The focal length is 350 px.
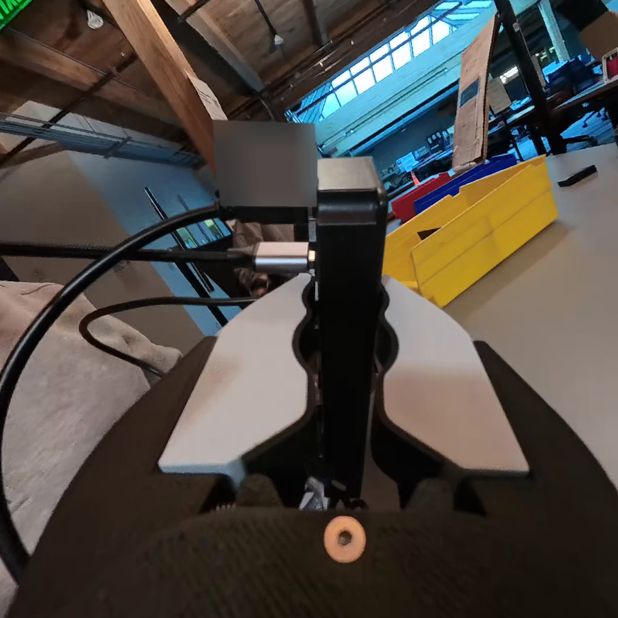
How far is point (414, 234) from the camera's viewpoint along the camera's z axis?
26.46 inches

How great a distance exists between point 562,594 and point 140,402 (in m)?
0.08

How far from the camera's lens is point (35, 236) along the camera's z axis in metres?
4.32

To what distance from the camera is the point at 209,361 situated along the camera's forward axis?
91 mm

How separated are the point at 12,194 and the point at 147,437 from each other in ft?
17.63

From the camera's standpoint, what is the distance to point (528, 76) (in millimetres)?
1331

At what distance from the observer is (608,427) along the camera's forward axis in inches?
7.82

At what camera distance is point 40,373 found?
1.026 feet

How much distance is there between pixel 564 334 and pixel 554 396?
0.08 metres

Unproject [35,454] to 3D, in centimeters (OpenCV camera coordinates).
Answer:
(-19.1, 10.2, 27.7)

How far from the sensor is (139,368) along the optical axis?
39.6cm

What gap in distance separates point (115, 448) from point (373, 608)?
2.10 inches

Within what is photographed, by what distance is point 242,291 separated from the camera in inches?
38.01

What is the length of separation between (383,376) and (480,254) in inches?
18.82

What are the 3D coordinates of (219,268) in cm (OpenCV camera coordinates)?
(-23.9, -11.7, 100.3)

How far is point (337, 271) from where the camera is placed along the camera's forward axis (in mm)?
106

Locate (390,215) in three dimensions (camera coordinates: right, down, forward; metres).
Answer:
(0.466, -0.527, 1.878)

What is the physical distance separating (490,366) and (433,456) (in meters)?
0.03
